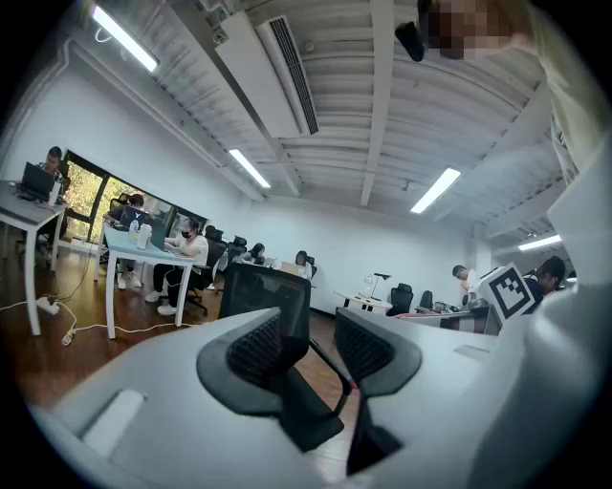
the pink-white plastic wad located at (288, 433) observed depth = not visible
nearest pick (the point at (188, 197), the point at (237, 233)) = the point at (188, 197)
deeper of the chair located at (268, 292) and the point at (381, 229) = the point at (381, 229)
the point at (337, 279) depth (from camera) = 9.5 ft
